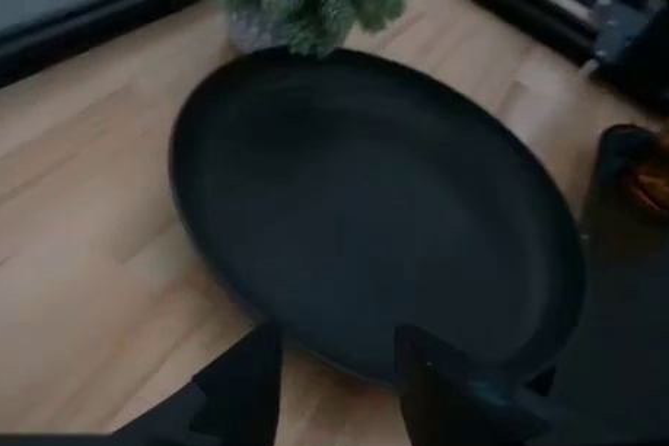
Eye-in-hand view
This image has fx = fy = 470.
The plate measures 9.7 inches across.
